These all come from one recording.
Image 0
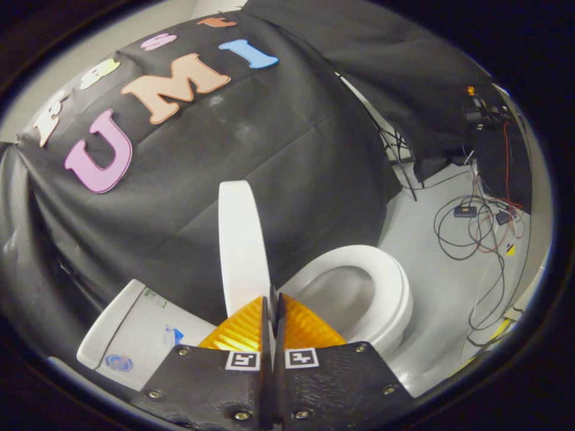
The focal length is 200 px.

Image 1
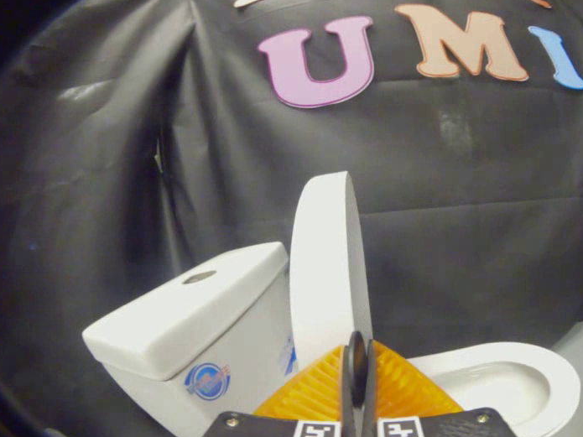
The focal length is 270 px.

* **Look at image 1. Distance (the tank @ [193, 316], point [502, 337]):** 84.8 centimeters.
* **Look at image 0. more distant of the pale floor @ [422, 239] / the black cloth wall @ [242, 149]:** The pale floor.
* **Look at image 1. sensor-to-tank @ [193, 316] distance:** 19.9 centimeters.
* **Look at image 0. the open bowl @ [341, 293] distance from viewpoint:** 42.6 centimeters.
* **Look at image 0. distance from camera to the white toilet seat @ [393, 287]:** 28.3 centimeters.
